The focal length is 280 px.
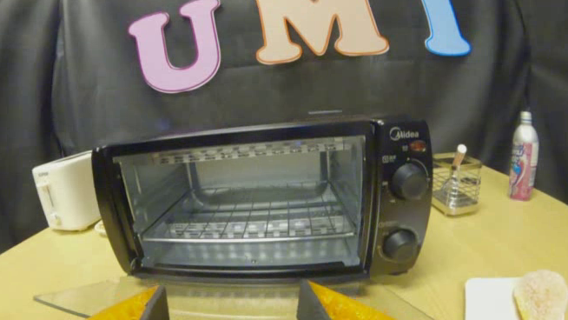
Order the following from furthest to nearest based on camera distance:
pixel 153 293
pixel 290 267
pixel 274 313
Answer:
1. pixel 290 267
2. pixel 274 313
3. pixel 153 293

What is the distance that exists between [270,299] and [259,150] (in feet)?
0.598

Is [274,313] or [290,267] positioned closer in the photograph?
[274,313]

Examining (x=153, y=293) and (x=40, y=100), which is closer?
(x=153, y=293)

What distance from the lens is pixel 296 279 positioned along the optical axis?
0.890ft

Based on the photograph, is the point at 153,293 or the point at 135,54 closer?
the point at 153,293

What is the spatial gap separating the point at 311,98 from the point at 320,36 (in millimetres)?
195

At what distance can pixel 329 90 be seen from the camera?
28.26 inches

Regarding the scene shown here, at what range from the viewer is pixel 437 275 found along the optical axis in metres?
0.285

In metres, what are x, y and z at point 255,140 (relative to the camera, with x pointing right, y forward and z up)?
(-0.024, 0.243, 0.019)

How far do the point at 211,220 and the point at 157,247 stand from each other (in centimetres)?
9.9

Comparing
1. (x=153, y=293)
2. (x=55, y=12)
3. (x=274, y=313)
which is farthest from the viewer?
(x=55, y=12)

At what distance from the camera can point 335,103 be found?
725 mm

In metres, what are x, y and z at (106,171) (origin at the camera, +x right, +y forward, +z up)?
(-0.172, 0.240, -0.011)

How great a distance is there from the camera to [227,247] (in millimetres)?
321

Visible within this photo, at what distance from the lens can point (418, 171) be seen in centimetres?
23.3

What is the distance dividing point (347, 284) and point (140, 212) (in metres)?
0.254

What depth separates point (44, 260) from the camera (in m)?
0.324

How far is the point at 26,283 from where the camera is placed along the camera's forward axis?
25.2 centimetres

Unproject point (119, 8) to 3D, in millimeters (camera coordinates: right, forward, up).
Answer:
(-502, 687, 588)

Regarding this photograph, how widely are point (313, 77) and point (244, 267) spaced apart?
58.1cm

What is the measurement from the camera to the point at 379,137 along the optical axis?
0.239 m

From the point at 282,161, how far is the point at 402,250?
0.265 metres
